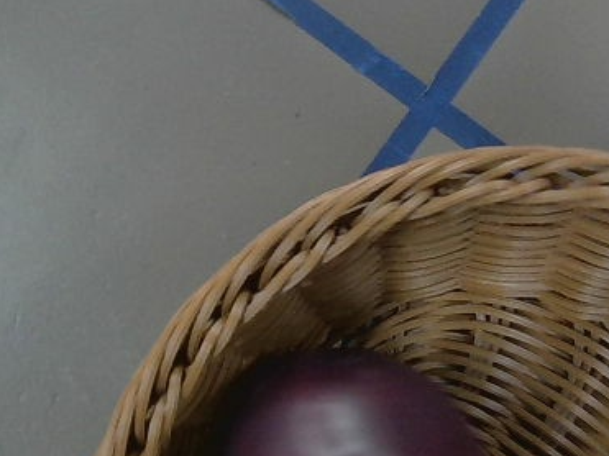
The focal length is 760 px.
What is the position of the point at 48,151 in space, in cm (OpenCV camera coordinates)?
(-8.9, -2.7, 26.6)

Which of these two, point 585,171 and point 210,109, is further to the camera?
point 210,109

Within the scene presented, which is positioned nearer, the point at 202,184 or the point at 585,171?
the point at 585,171

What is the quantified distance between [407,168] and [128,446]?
10.2cm

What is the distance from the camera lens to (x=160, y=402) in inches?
7.62

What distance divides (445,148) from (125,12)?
12.1 centimetres

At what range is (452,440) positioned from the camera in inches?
8.01

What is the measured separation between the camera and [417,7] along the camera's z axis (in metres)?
0.27

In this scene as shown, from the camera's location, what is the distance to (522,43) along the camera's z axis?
269 mm

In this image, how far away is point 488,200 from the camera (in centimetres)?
20.0

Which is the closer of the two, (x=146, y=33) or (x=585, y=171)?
(x=585, y=171)

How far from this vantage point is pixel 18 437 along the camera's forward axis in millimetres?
264

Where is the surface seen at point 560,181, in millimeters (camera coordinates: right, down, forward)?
(68, -12, 205)

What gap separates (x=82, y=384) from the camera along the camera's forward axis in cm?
26.4

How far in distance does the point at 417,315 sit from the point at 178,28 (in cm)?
12.9

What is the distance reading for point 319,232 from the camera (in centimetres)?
19.7

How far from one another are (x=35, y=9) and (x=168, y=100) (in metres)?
0.06

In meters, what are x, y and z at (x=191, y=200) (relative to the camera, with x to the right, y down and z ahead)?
(-0.040, -0.009, 0.266)

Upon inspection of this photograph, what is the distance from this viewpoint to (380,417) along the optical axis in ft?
0.65

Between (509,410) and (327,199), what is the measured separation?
0.354 feet

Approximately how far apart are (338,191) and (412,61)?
88 mm
